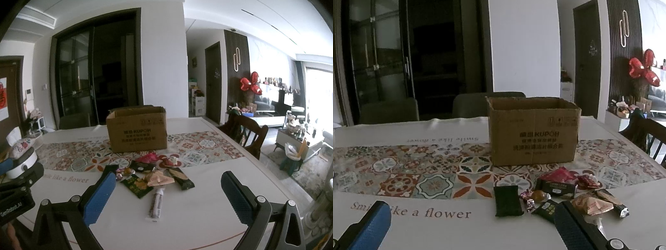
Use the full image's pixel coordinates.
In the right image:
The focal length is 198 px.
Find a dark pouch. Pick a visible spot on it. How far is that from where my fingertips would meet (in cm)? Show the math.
Where the fingertips would meet: at (471, 197), depth ≈ 13.1 cm
Dark pouch: at (507, 201), depth ≈ 37.3 cm
Forward = object depth − fingertip depth = 37.3 − 13.1 = 24.2 cm
Right of the fingertips ≈ 7.0 cm
Down from the fingertips ≈ 7.3 cm
Distance = √(forward² + right² + down²) = √(24.2² + 7.0² + 7.3²) = 26.2 cm
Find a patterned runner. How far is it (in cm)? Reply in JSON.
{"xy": [423, 171], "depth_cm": 51.3}
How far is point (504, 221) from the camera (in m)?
0.34
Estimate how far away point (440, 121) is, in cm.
92.6
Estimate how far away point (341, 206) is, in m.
0.38
